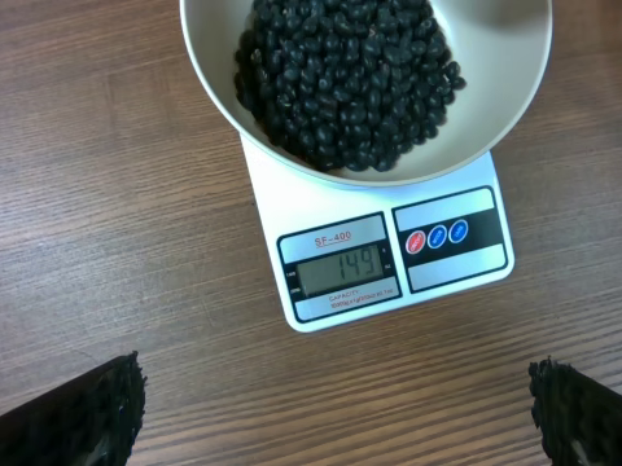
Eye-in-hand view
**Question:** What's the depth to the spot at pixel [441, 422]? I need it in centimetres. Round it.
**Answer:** 27 centimetres

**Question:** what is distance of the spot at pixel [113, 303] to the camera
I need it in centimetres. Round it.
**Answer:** 28 centimetres

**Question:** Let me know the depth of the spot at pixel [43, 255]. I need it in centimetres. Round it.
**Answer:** 28 centimetres

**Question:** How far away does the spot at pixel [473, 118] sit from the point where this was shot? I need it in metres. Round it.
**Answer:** 0.22 metres

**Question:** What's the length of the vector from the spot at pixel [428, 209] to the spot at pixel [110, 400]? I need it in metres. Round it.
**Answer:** 0.21 metres

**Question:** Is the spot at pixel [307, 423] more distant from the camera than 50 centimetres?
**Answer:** no

